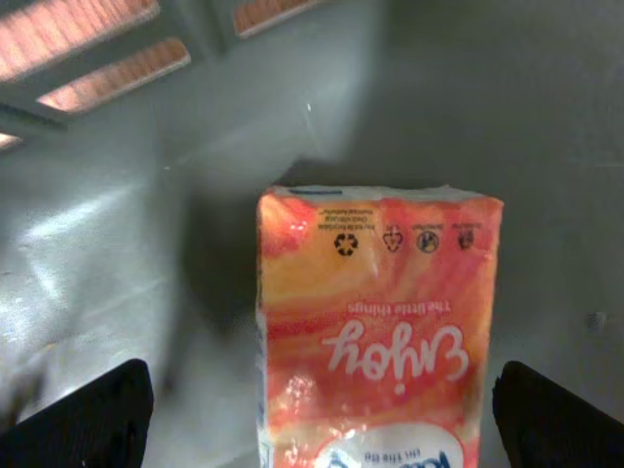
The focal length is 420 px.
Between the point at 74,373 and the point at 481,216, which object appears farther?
the point at 74,373

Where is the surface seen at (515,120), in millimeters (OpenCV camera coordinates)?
(58, -32, 119)

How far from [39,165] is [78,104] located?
1.8 centimetres

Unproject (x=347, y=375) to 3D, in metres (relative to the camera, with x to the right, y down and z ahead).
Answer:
(0.007, 0.029, 0.088)

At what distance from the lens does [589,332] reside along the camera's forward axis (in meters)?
0.136

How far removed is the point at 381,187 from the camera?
116 mm

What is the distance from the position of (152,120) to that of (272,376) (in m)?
0.067

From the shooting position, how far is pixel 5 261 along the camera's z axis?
0.108 meters

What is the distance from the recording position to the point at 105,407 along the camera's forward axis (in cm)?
8.0

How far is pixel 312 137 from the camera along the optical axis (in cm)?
11.1

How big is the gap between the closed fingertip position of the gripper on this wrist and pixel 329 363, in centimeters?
1.1

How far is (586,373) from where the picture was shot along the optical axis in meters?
0.140

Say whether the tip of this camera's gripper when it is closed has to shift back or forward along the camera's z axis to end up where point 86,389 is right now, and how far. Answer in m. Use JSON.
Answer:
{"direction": "back", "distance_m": 0.017}

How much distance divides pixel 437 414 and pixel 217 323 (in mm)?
61

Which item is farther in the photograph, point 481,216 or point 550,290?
point 550,290

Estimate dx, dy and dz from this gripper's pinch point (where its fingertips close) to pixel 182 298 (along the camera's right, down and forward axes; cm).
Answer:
(-3.6, -1.6, 2.0)

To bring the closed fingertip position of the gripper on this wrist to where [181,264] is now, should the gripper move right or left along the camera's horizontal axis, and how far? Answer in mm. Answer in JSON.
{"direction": "left", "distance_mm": 36}

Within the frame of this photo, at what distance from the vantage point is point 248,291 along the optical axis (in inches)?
4.61

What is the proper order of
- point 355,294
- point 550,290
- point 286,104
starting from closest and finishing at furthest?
point 355,294, point 286,104, point 550,290

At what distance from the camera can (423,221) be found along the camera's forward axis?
86 mm

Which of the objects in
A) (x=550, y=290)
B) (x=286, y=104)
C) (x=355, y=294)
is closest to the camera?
(x=355, y=294)

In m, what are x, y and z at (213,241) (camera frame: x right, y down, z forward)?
(-0.026, 0.002, 0.113)

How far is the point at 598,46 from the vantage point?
11.8 centimetres

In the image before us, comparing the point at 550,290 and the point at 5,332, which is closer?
the point at 5,332

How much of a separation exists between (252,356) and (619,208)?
0.401 feet

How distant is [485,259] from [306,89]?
6.0 centimetres

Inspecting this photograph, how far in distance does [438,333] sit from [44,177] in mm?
100
